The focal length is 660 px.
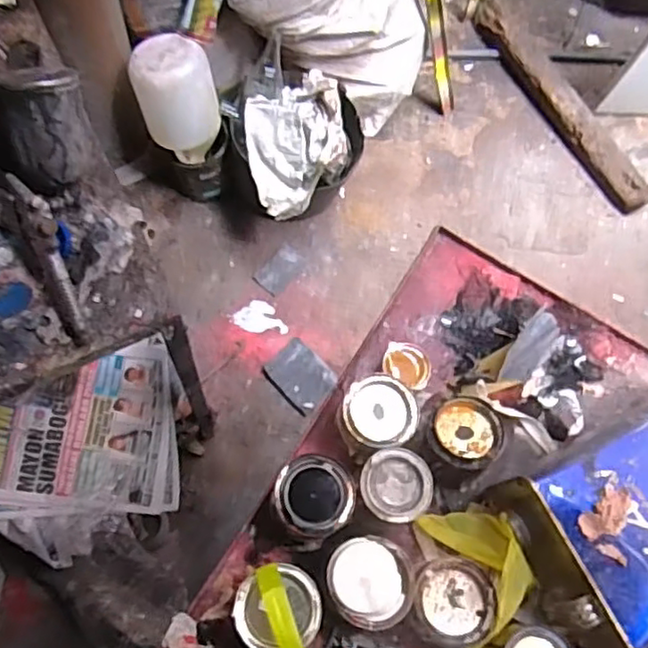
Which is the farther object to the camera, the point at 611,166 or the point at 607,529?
the point at 611,166

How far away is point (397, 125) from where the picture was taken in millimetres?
1715

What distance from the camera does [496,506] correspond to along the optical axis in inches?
26.09

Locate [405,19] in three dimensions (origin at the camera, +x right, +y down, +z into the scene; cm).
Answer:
(18.8, -70.9, 152.8)

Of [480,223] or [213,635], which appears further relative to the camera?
[480,223]

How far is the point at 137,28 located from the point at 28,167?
82.8 centimetres

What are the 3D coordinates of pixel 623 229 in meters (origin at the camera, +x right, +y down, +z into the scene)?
(0.748, -0.237, 1.667)

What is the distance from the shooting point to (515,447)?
703 millimetres

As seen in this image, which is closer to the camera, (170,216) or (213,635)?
(213,635)

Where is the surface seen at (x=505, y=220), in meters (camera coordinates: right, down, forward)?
(0.451, -0.257, 1.647)

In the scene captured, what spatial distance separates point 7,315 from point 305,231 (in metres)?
0.970

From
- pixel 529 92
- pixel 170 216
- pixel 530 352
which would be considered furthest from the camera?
pixel 529 92

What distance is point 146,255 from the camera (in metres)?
0.715

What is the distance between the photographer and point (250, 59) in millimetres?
1484

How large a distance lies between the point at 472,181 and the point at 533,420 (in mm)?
1098

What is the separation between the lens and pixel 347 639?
24.53 inches

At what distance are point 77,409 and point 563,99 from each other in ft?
4.598

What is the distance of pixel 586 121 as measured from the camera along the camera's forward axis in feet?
5.527

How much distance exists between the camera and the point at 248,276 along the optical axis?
1.525m

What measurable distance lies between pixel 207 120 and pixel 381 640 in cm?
108.3

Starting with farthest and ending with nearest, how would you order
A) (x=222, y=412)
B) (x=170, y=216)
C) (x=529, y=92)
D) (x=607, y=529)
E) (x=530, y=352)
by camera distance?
(x=529, y=92) > (x=170, y=216) > (x=222, y=412) > (x=530, y=352) > (x=607, y=529)

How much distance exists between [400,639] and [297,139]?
3.283ft

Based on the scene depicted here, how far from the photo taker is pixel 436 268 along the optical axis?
2.555 ft
